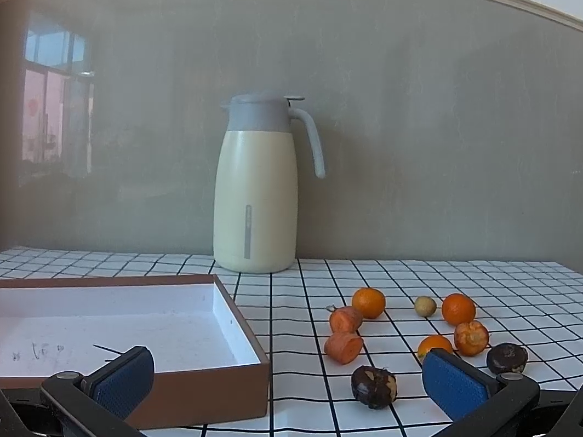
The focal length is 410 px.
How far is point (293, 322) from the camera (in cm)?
46.3
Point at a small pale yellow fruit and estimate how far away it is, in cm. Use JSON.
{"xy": [425, 308], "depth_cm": 48.0}
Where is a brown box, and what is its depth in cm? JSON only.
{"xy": [17, 332], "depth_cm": 35.8}
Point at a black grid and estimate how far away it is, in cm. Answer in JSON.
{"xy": [547, 308], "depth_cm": 51.3}
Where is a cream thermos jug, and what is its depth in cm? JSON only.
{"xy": [257, 181], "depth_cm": 59.9}
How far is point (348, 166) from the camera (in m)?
0.72
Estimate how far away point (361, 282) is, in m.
0.61
